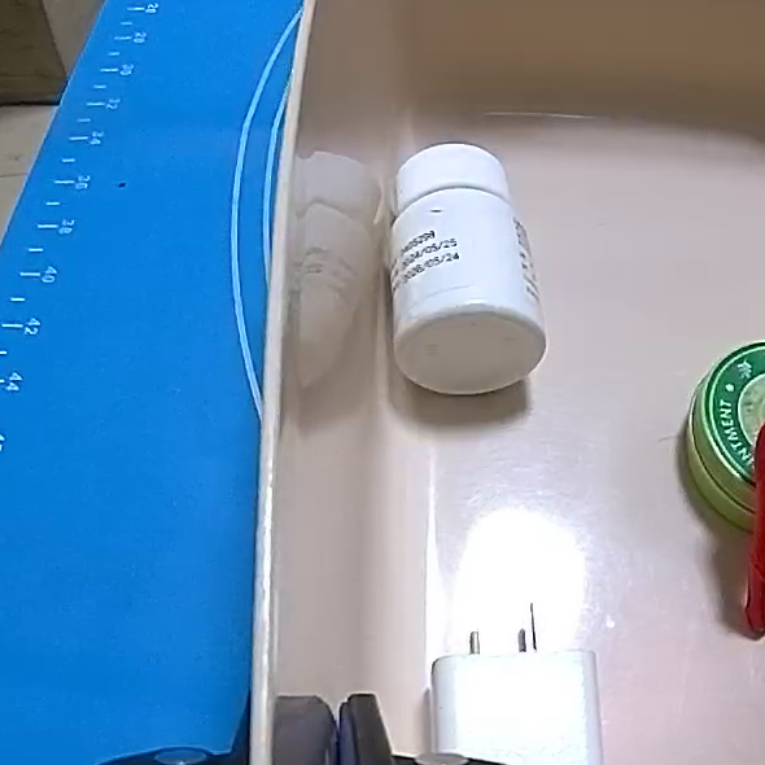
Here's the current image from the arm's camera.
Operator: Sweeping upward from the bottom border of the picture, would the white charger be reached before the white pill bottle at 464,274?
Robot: Yes
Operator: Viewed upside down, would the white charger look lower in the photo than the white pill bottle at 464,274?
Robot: No
